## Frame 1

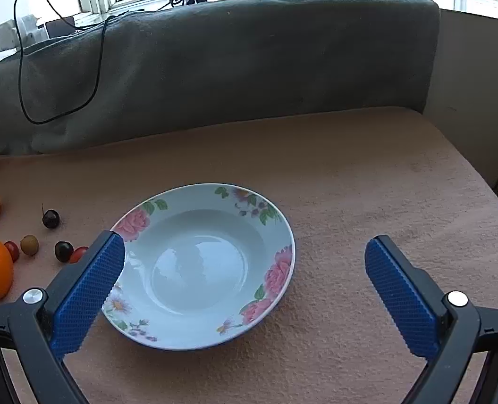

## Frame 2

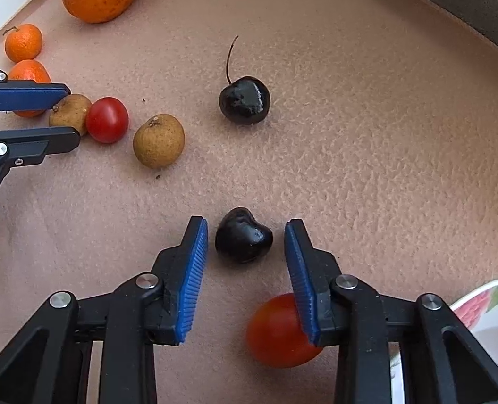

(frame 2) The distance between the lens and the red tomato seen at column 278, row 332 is ten centimetres.
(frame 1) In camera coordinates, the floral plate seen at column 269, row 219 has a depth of twenty-seven centimetres.
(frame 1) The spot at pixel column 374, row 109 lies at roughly forty-one centimetres from the camera.
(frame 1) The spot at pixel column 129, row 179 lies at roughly thirty-seven centimetres from the camera.
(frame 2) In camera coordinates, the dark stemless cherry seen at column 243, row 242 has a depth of twelve centimetres.
